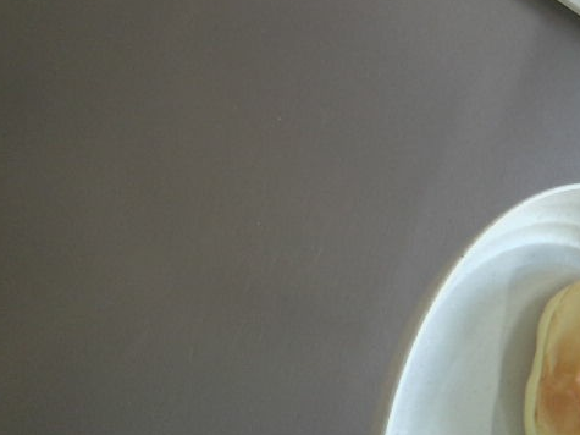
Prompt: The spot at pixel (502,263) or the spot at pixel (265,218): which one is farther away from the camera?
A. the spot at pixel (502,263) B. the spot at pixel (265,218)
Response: B

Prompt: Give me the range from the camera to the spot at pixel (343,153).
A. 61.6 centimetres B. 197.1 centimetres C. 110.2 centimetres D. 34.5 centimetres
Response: D

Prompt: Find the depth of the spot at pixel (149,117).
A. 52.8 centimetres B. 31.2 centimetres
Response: B

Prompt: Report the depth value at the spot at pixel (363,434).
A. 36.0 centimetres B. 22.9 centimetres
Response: A

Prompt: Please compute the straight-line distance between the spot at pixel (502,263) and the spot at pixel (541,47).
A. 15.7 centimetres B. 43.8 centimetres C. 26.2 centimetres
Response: C

